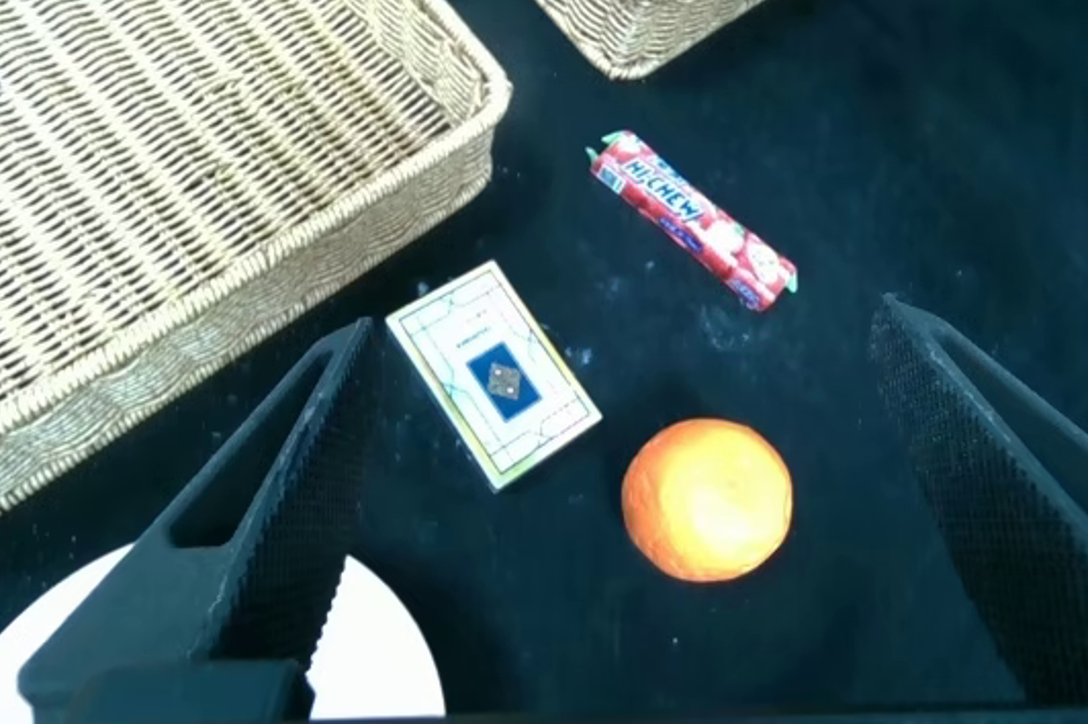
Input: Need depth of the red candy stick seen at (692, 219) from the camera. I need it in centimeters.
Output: roughly 35.5cm
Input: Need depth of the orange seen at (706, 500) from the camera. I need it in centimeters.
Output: roughly 26.1cm
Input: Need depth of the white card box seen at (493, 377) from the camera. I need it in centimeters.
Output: roughly 30.9cm
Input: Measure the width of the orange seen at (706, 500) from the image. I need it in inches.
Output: roughly 2.7in
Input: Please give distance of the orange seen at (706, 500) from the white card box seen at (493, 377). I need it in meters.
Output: roughly 0.112m
